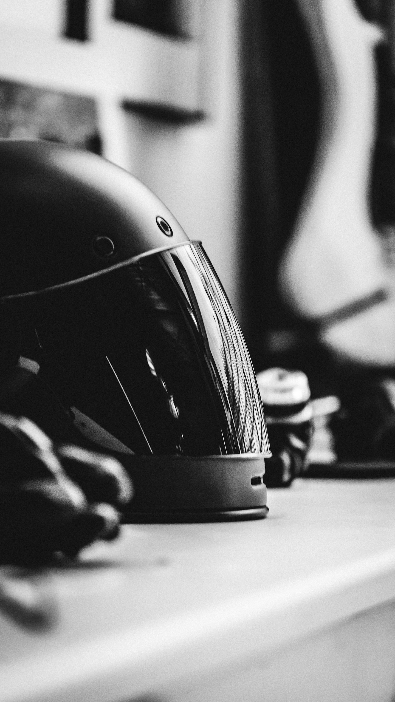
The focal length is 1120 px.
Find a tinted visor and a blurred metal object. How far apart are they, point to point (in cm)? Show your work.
Tinted visor: at (151, 359), depth ≈ 73.1 cm
Blurred metal object: at (286, 422), depth ≈ 95.8 cm
Offset across the image ≈ 12.1 cm
Depth offset = 95.8 - 73.1 = 22.7 cm
Total distance = sqrt(offset across the image^2 + depth offset^2) = sqrt(12.1^2 + 22.7^2) = 25.7 cm
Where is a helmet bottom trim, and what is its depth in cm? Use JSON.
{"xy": [192, 516], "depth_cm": 73.4}
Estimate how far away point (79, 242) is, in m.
0.73
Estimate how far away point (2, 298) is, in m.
0.72
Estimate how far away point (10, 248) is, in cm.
72.5
